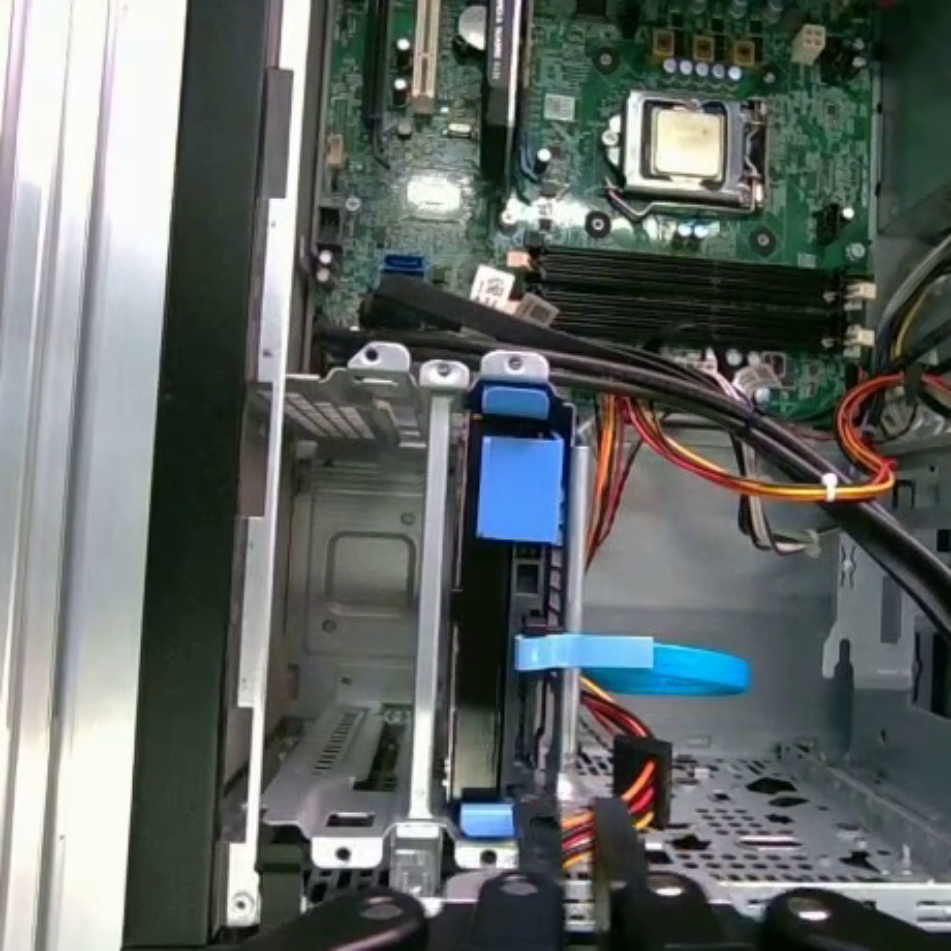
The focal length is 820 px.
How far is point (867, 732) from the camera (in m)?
0.35
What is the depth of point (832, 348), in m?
0.36
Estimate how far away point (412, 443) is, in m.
0.34
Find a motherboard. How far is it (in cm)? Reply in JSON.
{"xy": [656, 160], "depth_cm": 35.4}
